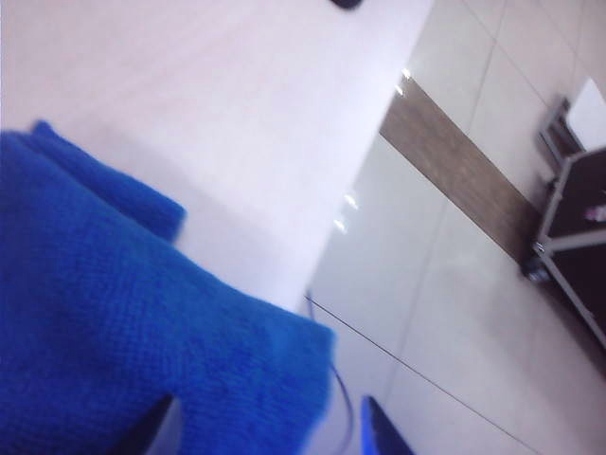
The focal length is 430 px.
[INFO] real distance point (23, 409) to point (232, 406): 5.0 centimetres
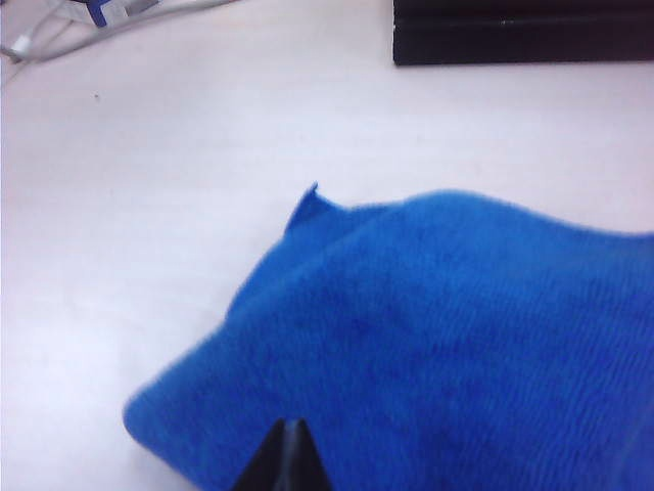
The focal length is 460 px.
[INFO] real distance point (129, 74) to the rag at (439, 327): 35.4 centimetres
